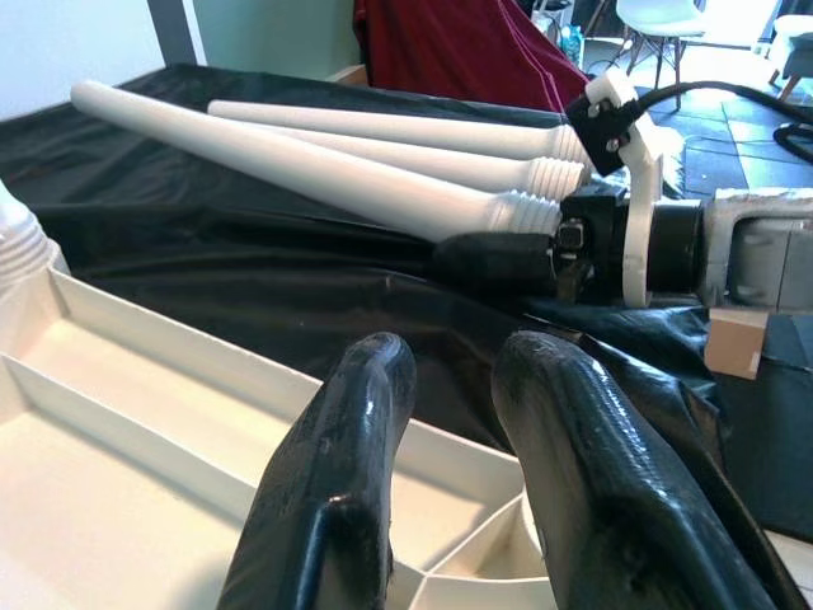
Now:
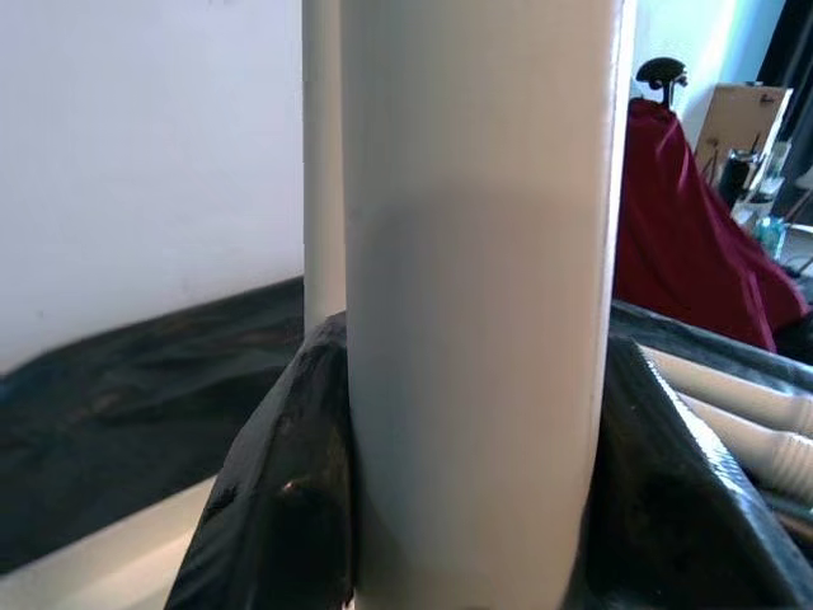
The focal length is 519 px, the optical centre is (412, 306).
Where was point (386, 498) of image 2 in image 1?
moved
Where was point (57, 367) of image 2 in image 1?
out of view
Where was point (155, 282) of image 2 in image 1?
out of view
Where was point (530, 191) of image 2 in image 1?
out of view
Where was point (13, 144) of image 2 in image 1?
out of view
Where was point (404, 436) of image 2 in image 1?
moved
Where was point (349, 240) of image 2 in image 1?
moved
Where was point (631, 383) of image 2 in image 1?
on the gripper
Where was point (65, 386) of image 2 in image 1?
out of view
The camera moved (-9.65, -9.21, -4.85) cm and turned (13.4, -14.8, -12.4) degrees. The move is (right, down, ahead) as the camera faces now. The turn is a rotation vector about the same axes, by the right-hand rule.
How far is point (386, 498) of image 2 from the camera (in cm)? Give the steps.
Same point in image 1: it moved, so can't triangulate
Depth by eye ≈ 6.2 cm
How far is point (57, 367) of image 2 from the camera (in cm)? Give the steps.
Same point in image 1: out of view, so can't triangulate
Depth by eye ≈ 45.5 cm
